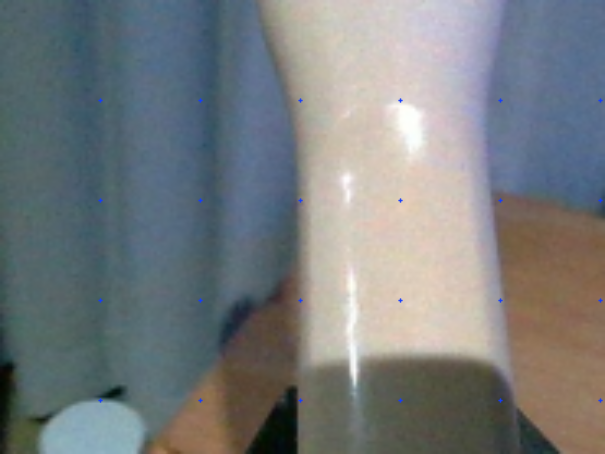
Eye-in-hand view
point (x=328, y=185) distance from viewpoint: 9.2 centimeters
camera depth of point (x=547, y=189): 73.2 centimeters
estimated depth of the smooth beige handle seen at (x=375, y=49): 9.5 centimeters
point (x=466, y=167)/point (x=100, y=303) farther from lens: Point (x=100, y=303)
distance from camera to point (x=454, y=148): 9.3 centimeters
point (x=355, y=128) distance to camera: 9.3 centimeters
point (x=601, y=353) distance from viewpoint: 52.3 centimeters
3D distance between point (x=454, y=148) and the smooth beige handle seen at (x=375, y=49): 1.5 centimeters
